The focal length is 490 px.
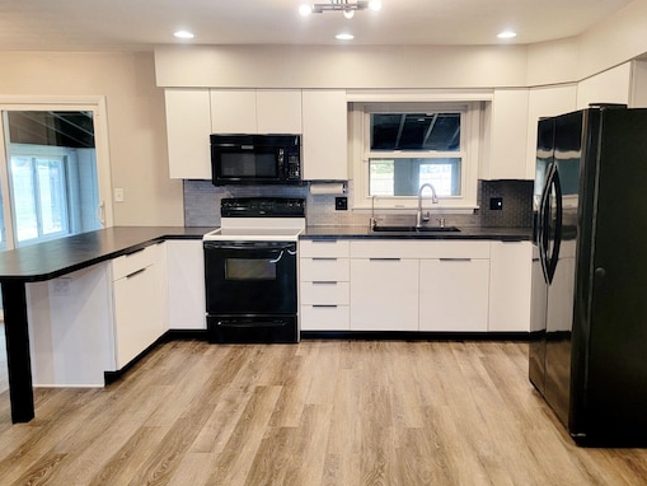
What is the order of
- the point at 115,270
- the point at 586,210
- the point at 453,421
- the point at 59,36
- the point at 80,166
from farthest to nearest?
the point at 80,166 > the point at 59,36 > the point at 115,270 > the point at 453,421 > the point at 586,210

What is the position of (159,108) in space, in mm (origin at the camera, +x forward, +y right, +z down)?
(4351, -1426, -1174)

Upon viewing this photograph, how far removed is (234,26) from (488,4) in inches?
67.0

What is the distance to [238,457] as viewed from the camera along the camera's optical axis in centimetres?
241

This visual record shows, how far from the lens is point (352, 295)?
393 cm

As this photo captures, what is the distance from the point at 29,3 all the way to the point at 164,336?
97.2 inches

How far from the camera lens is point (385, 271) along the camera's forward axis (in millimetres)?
3883

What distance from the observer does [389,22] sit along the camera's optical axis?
128 inches

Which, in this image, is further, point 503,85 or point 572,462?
point 503,85

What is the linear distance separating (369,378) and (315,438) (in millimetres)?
802

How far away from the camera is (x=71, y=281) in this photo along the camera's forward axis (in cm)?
315

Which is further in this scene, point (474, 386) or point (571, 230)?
point (474, 386)

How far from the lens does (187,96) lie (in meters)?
4.04

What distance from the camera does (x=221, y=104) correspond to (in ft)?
13.2

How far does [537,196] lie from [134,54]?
3.52 m

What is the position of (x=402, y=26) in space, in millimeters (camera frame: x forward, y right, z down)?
(3332, 547, -1499)

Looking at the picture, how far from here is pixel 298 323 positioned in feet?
13.0

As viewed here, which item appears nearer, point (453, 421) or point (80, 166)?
point (453, 421)

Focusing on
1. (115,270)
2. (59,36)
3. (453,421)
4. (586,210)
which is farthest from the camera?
(59,36)

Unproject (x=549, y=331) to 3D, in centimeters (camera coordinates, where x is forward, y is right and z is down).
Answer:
(271, 129, 50)

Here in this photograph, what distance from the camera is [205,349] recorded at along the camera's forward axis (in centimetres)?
390

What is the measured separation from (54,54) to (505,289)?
168 inches

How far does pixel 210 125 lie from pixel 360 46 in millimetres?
1380
